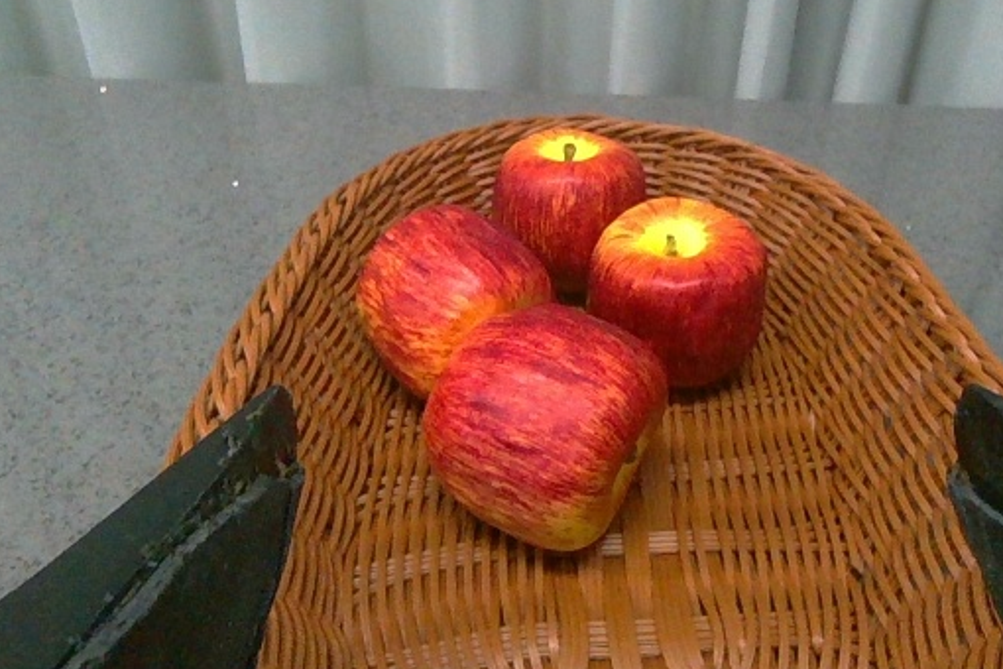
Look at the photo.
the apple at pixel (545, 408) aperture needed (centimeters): 6.2
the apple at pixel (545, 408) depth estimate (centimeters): 21.7
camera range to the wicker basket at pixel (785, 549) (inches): 9.7
